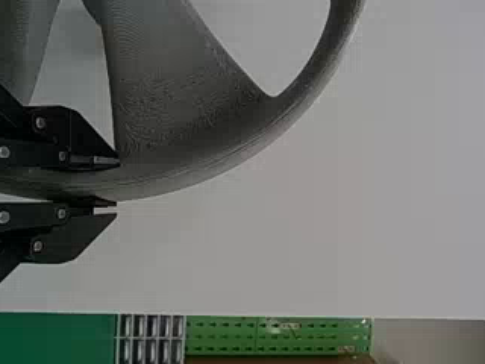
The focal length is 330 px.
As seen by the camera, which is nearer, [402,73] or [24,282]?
[24,282]

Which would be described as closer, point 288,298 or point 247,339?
point 288,298

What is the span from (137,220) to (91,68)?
155mm

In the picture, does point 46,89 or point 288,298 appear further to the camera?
point 288,298

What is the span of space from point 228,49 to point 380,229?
0.26m

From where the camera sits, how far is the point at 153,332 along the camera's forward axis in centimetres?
106.2

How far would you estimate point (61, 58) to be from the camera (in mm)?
316

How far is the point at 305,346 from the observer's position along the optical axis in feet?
4.23

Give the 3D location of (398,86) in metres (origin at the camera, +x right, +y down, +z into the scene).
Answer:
(0.171, -0.104, 0.356)

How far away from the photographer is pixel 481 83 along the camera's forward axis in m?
0.37

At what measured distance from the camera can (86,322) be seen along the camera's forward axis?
783 mm

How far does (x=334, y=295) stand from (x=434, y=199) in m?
0.16

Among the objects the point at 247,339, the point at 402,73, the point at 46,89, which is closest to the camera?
the point at 46,89

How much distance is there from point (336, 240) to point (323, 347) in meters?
1.14

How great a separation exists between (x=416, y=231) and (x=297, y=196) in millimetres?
147

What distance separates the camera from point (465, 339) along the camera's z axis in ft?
4.87

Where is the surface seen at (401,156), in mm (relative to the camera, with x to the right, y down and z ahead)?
(177, -28, 362)

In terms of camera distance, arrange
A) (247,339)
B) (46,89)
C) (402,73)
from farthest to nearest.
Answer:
(247,339) → (402,73) → (46,89)

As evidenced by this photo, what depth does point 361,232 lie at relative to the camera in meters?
0.36

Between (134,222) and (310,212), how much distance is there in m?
0.18

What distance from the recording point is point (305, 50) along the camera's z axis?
341 mm

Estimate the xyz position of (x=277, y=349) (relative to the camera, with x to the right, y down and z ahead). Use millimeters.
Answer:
(140, 660, 1273)

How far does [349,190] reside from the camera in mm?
357
